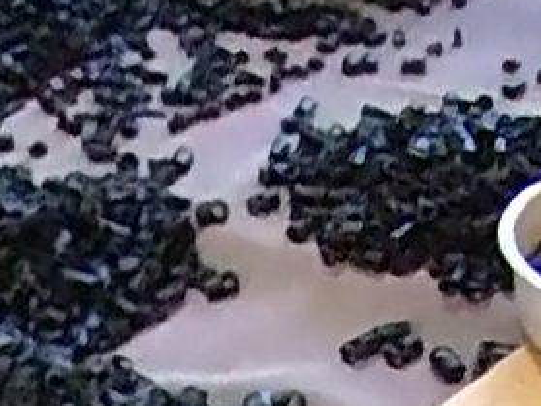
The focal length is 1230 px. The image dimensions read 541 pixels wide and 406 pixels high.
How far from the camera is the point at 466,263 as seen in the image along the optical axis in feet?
2.147

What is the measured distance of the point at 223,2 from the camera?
41.47 inches

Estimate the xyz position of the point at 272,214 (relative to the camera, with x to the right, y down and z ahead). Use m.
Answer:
(0.001, 0.007, 0.722)

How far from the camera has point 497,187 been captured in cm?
67.9

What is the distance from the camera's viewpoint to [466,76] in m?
0.932

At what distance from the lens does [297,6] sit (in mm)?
1010

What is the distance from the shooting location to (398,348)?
616mm

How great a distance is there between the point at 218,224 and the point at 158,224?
3.4 centimetres

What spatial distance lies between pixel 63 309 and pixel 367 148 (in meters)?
0.201

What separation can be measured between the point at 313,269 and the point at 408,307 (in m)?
0.062

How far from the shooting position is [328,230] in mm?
683

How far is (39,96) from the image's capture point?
0.910 meters

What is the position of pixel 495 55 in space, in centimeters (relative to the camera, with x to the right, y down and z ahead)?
(17.4, -11.5, 94.9)

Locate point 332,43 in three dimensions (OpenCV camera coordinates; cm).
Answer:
(4.9, -12.4, 96.8)

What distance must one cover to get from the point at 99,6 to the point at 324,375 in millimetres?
520

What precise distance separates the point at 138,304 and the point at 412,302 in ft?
0.481

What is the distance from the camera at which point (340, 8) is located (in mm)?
1017

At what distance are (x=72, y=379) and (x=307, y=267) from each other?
0.180 m
